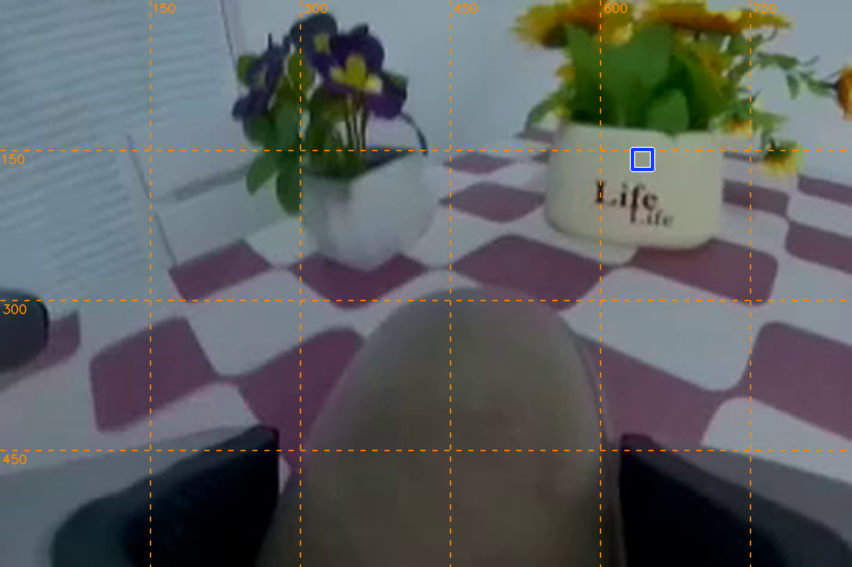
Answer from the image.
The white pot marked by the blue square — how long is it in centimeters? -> 10.9 centimetres
